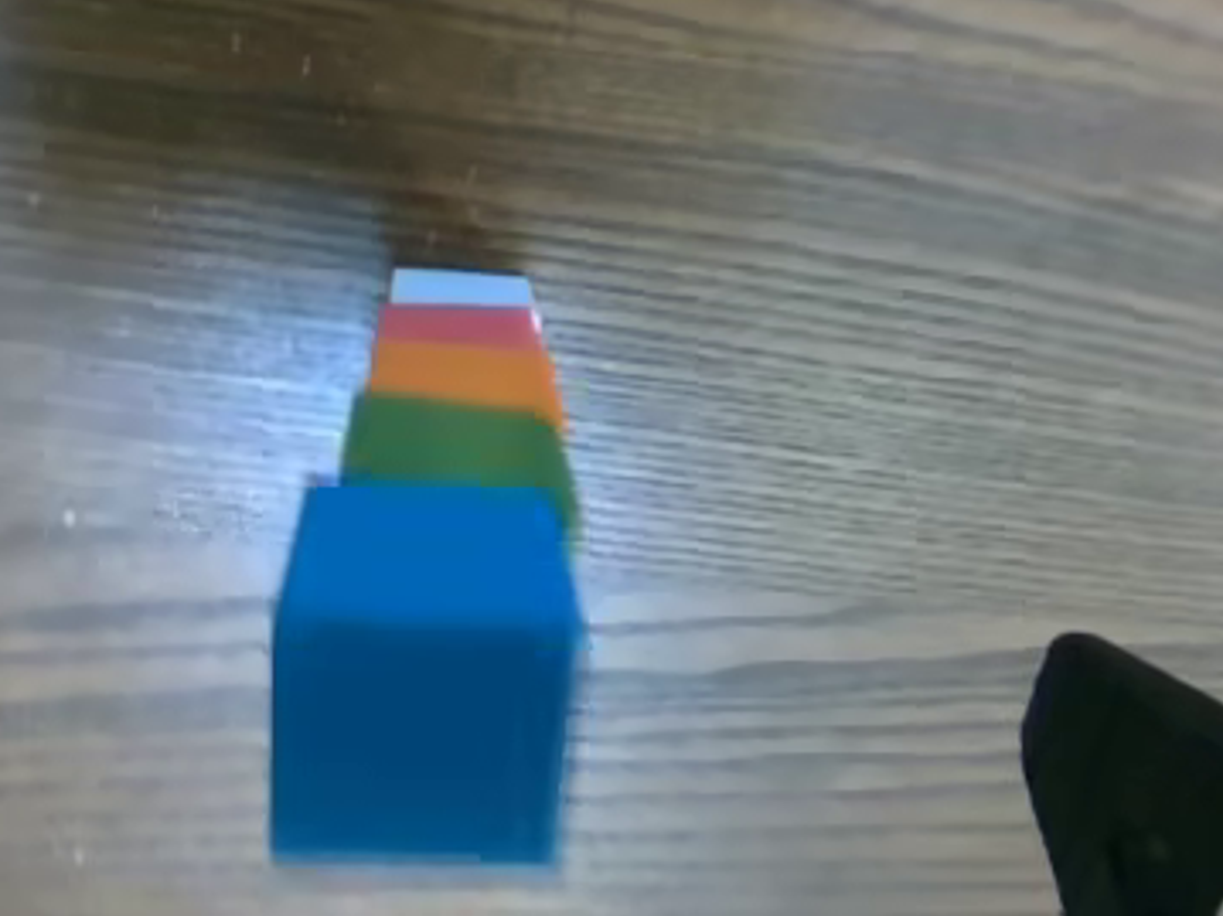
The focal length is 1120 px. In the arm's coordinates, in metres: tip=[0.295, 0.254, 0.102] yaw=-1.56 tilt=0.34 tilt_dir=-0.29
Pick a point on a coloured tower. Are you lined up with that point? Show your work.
Coloured tower: pixel (465, 400)
Spot straight below the gripper: (484, 650)
Offset right in the picture ≈ -0.001 m
Offset up in the picture ≈ 0.009 m
Picture right, in the arm's axes = (cos(yaw), sin(yaw)) = (cos(-1.56), sin(-1.56)) = (0.011, -1.000)
Picture up, in the arm's axes = (-sin(yaw), cos(yaw)) = (1.000, 0.011)
Move = offset right × picture right + offset up × picture up = -0.001 × (0.011, -1.000) + 0.009 × (1.000, 0.011) = (0.009, 0.001) m
Goal = tip + move = (0.295, 0.254) + (0.009, 0.001) = (0.304, 0.255) m
Distance to move = √(0.009² + 0.001²) = 0.009 m
Lined up (within 0.02 m)? 0.009 < 0.02, so yes
